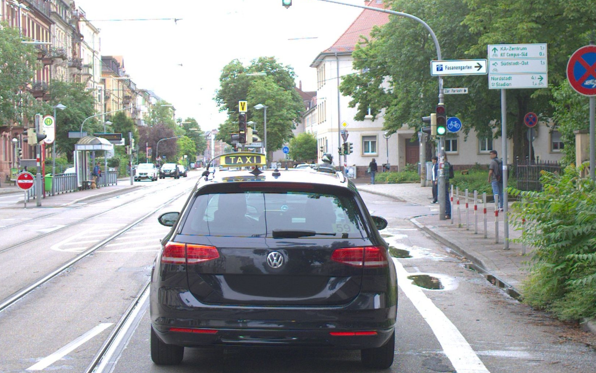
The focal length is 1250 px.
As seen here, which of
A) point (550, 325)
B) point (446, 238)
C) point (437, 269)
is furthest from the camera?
point (446, 238)

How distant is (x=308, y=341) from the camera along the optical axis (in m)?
8.07

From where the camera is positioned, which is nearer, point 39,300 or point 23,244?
point 39,300

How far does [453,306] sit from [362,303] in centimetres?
621

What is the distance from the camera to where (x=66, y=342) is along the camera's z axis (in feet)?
34.6

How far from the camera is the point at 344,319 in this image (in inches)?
317

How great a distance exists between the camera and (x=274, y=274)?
26.5 ft

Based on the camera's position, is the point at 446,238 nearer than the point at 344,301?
No

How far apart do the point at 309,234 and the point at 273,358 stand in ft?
2.72

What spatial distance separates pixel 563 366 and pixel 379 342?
2.37 metres

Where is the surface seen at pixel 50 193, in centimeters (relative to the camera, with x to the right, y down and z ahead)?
(-910, 25, 4615)

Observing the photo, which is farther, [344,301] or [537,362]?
[537,362]

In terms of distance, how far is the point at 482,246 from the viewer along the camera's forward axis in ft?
74.5

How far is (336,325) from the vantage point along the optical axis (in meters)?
8.02

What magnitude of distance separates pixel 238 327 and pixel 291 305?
1.21 feet

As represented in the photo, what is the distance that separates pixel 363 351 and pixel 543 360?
2636 mm

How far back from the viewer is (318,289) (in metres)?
8.11

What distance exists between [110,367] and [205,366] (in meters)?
1.25

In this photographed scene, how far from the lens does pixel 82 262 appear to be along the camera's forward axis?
1910 centimetres

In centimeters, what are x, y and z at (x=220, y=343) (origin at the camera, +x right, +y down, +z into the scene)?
(-50, 100, 803)

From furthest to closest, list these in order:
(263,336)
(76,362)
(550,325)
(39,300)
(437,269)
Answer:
(437,269), (39,300), (550,325), (76,362), (263,336)

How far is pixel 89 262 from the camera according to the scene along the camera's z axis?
63.3 ft

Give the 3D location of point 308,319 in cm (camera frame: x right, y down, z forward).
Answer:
(7, 85, 806)
